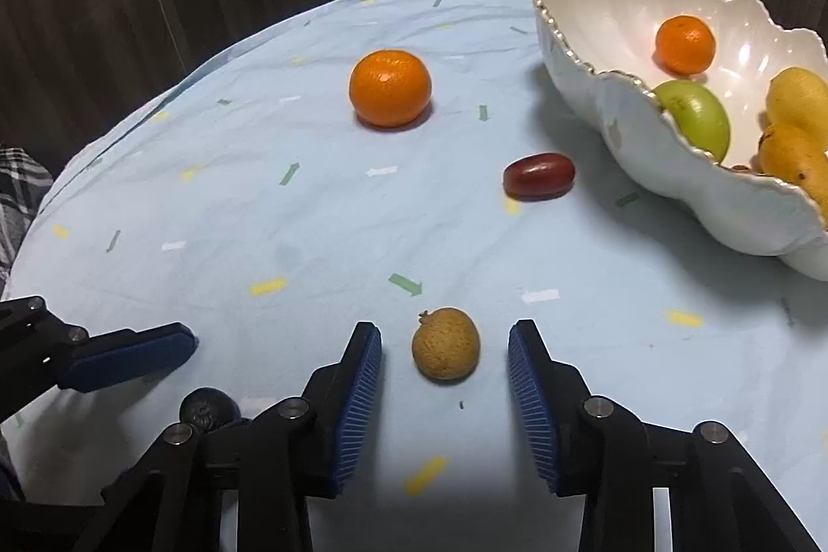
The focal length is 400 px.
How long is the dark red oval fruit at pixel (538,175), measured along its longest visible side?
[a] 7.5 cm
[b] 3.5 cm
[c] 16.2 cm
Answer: b
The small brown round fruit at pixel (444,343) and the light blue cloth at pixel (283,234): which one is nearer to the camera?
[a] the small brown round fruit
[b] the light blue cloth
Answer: a
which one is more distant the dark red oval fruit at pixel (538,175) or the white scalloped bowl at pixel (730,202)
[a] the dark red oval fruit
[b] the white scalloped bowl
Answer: a
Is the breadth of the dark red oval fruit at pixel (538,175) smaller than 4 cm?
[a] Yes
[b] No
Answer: a
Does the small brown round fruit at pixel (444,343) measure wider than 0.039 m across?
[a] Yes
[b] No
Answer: b
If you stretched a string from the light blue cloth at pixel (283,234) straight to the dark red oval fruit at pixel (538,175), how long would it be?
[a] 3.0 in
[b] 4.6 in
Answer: b
